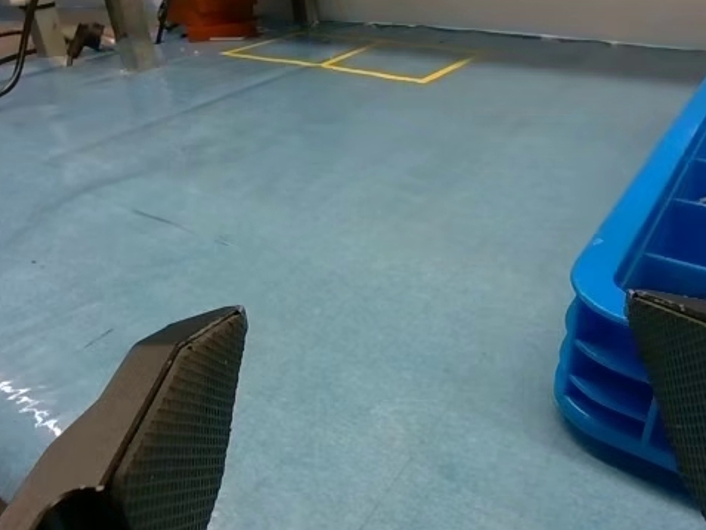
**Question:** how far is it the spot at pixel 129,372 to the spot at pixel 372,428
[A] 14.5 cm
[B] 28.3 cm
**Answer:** [A] 14.5 cm

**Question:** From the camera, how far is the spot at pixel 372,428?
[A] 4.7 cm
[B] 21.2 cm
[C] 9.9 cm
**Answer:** [B] 21.2 cm

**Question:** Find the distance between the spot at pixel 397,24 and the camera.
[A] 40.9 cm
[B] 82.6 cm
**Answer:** [B] 82.6 cm

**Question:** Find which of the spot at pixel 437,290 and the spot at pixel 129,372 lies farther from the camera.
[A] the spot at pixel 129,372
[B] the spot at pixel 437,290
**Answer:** [B] the spot at pixel 437,290

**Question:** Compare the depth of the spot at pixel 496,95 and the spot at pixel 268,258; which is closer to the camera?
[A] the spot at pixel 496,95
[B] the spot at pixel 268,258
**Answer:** [B] the spot at pixel 268,258

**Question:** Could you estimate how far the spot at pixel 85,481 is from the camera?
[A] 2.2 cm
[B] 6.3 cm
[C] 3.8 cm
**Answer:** [B] 6.3 cm

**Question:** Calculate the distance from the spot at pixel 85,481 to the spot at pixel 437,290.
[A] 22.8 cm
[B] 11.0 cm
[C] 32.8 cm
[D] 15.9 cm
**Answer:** [A] 22.8 cm

